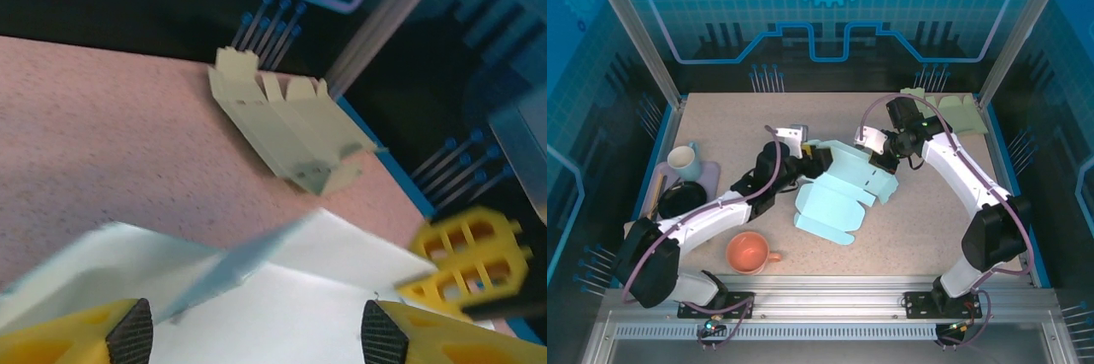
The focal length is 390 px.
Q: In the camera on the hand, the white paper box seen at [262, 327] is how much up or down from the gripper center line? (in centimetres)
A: down 7.4 centimetres
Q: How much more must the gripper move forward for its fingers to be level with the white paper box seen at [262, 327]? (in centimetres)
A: 6.4 centimetres
